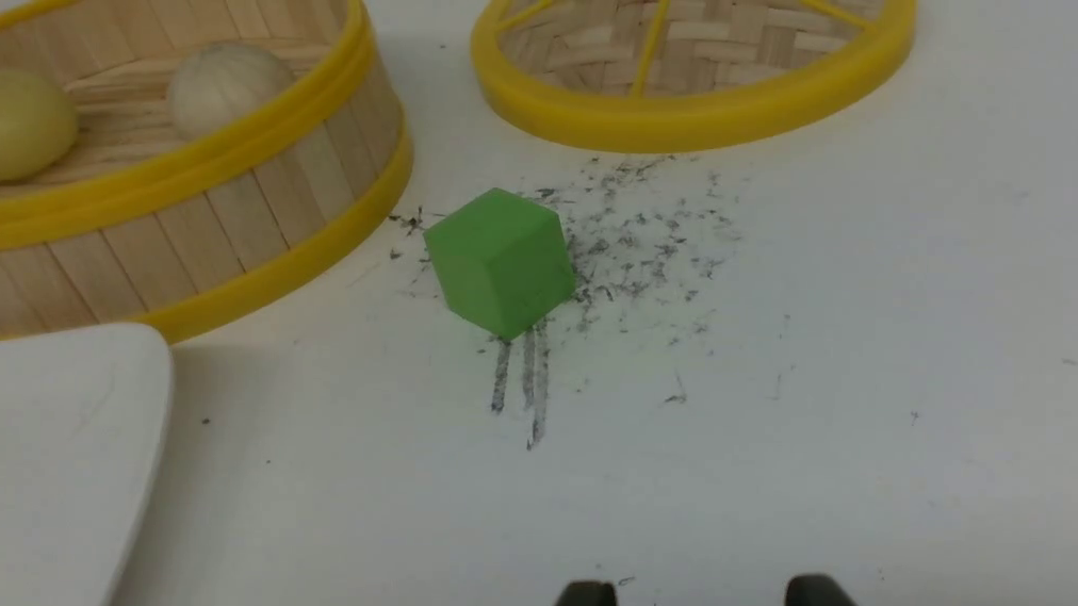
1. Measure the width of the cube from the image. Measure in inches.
1.9 inches.
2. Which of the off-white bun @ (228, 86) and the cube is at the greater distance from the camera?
The off-white bun.
